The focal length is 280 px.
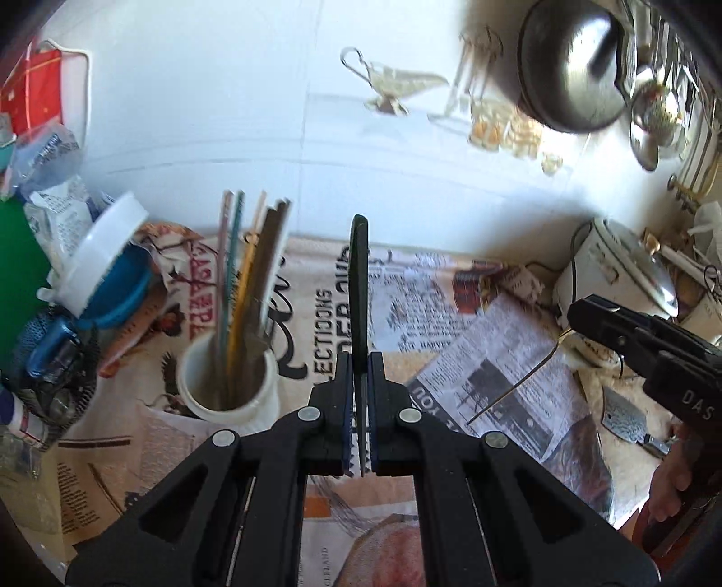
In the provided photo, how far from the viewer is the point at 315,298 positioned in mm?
397

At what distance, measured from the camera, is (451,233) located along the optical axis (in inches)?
17.06

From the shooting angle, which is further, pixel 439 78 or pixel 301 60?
pixel 439 78

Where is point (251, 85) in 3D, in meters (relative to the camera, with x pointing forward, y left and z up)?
(0.241, 0.129, 0.241)

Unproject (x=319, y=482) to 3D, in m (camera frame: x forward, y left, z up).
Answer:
(0.232, 0.043, -0.195)

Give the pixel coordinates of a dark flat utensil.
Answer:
(360,289)

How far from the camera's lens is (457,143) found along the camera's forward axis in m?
0.32

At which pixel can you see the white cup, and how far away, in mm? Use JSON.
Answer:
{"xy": [228, 389], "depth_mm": 233}

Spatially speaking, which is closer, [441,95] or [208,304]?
[441,95]

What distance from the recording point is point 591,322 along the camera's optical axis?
106 mm

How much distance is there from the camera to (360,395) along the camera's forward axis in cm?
11.4

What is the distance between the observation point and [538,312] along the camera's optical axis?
46.7cm

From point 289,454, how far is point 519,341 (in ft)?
1.47

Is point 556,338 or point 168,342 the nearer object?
point 168,342

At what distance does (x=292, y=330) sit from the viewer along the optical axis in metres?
0.35

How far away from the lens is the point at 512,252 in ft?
1.54

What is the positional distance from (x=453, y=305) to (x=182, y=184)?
0.46 m

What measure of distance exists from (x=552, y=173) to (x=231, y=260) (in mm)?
475

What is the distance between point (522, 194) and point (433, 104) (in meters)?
0.21
